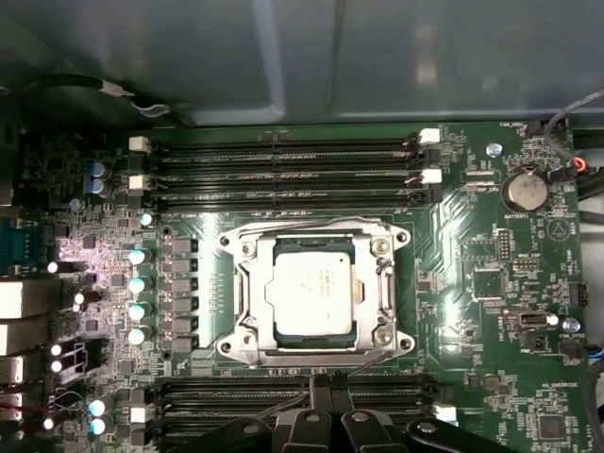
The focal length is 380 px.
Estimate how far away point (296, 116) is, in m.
0.197
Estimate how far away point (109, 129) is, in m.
0.206
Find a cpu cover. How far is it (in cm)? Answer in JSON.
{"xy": [382, 274], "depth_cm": 19.3}
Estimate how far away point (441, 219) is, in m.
0.200
